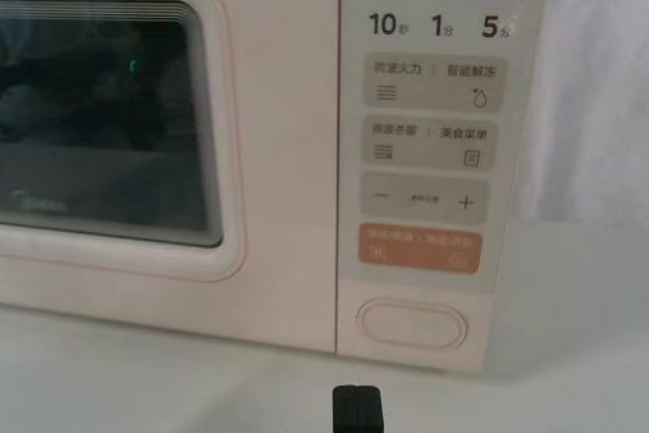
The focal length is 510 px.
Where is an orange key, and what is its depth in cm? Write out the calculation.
Pixel: (423, 249)
Opposite edges: (359, 242), (480, 254)
Size in pixels = sqrt((480 - 359)^2 + (254 - 242)^2) = 122 px
Physical size ≈ 5.8 cm
Distance from the camera = focal length * physical size / size in pixels = 510 * 5.8 / 122 = 24.2 cm
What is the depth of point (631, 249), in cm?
42.4
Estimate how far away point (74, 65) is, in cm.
24.3
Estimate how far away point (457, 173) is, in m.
0.224
